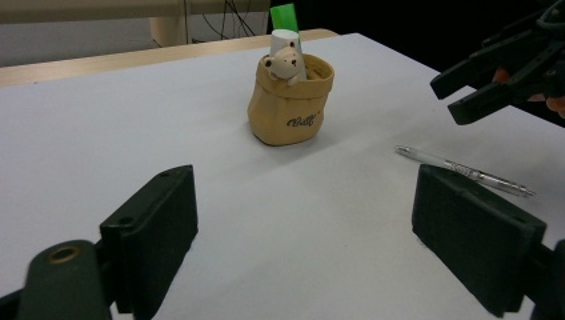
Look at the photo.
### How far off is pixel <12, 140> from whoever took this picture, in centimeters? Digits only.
26.4

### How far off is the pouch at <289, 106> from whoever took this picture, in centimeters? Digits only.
28.1

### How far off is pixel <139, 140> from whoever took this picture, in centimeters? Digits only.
29.0

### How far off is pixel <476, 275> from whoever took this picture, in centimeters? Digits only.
7.4

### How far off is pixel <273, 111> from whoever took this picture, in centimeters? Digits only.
28.6

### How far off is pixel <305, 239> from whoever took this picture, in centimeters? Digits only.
23.3

